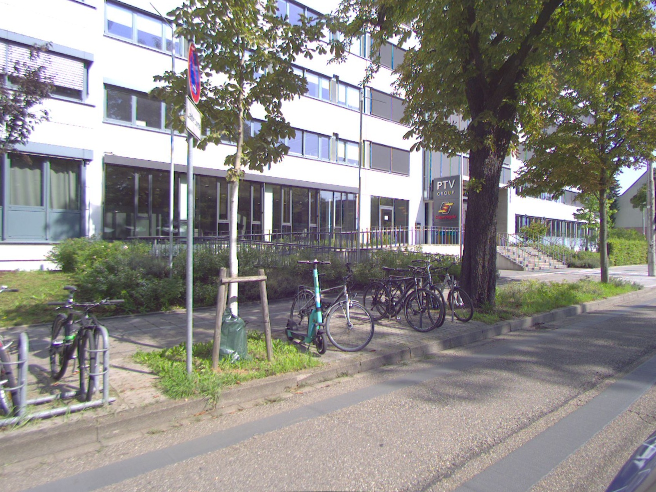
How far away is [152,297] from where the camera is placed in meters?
8.63

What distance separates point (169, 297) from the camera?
8.78 meters

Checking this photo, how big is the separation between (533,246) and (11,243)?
90.6 ft

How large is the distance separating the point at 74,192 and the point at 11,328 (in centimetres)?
751

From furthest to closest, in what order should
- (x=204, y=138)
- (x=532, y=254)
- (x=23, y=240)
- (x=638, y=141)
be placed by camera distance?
(x=532, y=254) → (x=638, y=141) → (x=23, y=240) → (x=204, y=138)

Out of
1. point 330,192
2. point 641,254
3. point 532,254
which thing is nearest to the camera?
point 330,192

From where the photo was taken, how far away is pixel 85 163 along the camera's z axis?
14533 millimetres

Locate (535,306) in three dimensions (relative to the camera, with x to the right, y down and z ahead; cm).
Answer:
(465, 131, 912)

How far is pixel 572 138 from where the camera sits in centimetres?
1553

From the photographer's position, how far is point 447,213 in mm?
25771

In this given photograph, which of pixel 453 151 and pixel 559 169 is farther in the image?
pixel 559 169

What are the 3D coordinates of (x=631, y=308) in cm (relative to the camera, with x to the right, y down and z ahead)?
(744, 148, 998)

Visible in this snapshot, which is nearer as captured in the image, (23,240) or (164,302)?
(164,302)

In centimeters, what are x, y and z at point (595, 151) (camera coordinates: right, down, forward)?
(992, -338, 1506)

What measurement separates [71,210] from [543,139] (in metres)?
16.4

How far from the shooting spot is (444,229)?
21.4 m

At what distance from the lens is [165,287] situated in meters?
8.65

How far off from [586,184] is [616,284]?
3427 millimetres

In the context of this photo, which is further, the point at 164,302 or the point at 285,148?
the point at 164,302

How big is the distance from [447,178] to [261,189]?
1267 cm

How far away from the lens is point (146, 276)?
915 centimetres

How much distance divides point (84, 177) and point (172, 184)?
5505 mm

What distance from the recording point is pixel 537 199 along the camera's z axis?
37.8 metres
